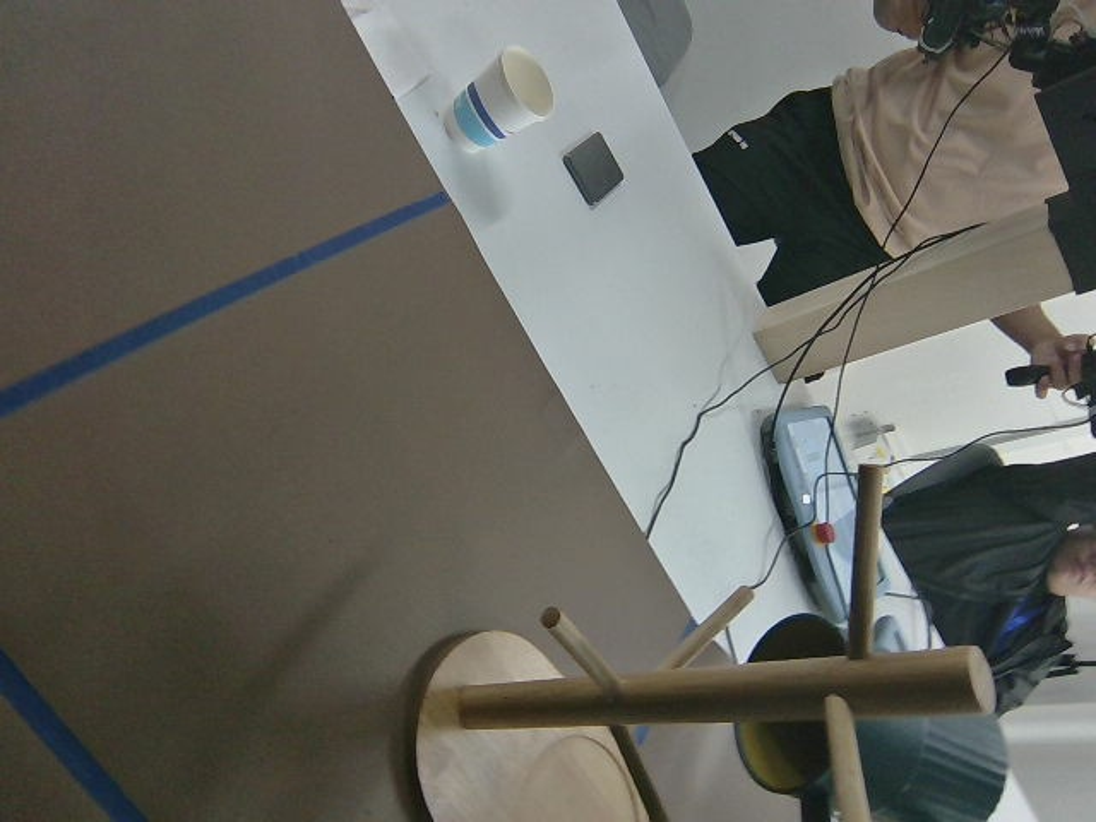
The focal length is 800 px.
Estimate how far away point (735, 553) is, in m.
0.973
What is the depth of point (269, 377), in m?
0.436
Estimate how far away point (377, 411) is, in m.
0.485
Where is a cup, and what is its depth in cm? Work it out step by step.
Position in the image: (507, 98)
Edges: (460, 145), (541, 68)
Size in the image = √((541 - 460)² + (145 - 68)²) = 112 px
Actual size ≈ 10.7 cm
Depth = focal length × actual size / size in the image = 800 × 10.7 / 112 = 76.4 cm
